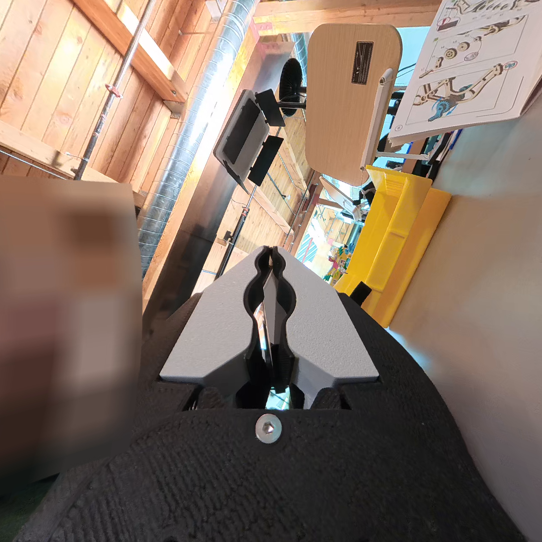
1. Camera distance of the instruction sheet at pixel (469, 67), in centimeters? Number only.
18.8
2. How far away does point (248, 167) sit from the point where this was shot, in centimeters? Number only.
99.6
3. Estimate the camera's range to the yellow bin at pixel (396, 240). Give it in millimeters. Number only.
278
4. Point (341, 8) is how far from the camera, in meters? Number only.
2.181
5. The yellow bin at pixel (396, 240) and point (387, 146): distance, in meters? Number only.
1.637
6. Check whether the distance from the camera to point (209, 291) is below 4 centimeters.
No.
